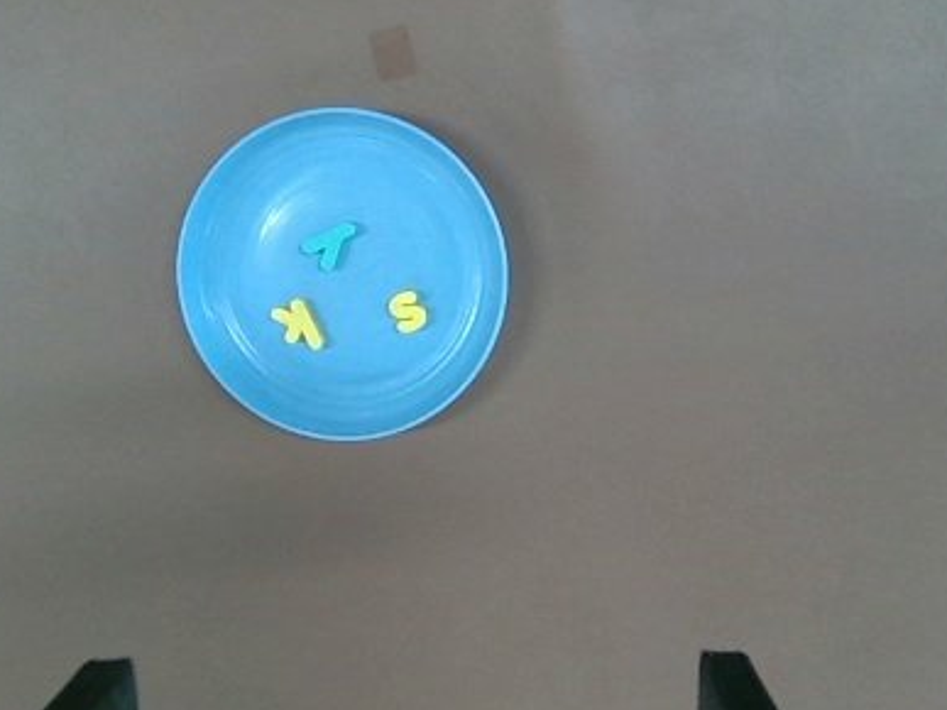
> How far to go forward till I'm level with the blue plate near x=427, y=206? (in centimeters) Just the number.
41.8
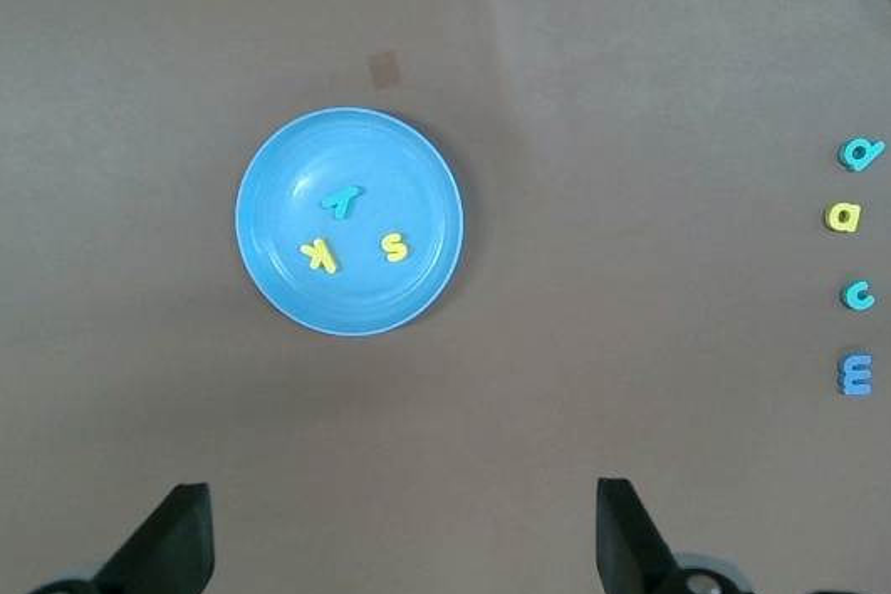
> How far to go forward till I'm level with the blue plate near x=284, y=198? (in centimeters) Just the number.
42.2
